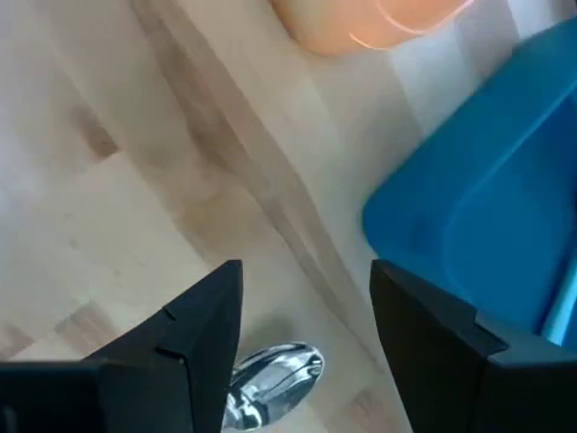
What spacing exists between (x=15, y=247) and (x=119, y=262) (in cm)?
3.8

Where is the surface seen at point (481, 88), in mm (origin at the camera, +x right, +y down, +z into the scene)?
(108, -71, 220)

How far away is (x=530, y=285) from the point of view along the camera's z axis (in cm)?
25.1

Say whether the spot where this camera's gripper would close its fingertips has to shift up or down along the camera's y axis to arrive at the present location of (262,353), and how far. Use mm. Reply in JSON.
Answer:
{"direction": "down", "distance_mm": 46}

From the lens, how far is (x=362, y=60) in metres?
0.193

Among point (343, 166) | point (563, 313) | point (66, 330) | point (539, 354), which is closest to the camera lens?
point (539, 354)

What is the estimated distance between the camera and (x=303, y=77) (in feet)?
0.597

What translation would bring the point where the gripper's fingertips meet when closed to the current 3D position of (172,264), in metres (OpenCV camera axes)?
(-0.059, 0.002, 0.060)

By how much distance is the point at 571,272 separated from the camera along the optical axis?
26.2 cm

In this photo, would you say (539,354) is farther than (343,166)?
No

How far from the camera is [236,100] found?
6.75 inches

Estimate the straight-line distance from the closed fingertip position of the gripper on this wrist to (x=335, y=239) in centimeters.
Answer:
9.1

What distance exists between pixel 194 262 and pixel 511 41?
217 millimetres

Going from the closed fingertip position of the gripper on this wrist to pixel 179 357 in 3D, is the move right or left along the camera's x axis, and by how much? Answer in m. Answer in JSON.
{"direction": "left", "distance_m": 0.025}

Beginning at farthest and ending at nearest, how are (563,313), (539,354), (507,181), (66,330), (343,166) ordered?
1. (563,313)
2. (507,181)
3. (343,166)
4. (66,330)
5. (539,354)

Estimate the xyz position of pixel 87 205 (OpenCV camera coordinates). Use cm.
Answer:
(-8.0, -0.5, 15.3)

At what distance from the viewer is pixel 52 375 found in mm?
34

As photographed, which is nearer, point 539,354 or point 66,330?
point 539,354

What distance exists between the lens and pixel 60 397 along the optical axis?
0.111 ft

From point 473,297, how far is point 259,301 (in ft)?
0.440

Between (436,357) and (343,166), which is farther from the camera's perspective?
(343,166)

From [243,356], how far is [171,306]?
12.2 cm

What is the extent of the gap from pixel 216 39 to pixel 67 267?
112 millimetres

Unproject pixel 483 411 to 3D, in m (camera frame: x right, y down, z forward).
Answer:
(0.031, 0.031, 0.061)

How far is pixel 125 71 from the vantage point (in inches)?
6.04

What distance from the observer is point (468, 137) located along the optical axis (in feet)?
0.586

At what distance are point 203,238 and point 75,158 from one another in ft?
0.198
